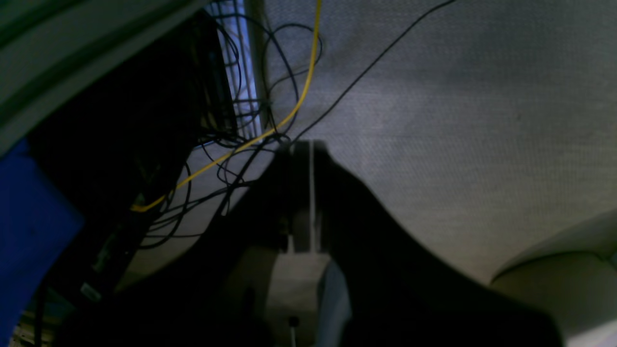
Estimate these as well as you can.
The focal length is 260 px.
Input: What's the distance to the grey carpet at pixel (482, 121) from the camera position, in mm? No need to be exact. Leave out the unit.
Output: 489
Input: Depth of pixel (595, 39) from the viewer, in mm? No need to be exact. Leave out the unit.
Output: 395
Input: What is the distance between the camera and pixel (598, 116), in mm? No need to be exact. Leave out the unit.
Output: 477
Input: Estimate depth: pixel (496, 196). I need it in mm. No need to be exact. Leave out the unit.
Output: 614
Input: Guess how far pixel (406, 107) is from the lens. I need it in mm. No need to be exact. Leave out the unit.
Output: 477
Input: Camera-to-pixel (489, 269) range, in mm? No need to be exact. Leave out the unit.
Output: 818
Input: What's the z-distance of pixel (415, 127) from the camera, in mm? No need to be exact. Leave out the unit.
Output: 501
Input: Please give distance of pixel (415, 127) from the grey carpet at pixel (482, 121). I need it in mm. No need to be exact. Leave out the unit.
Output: 121
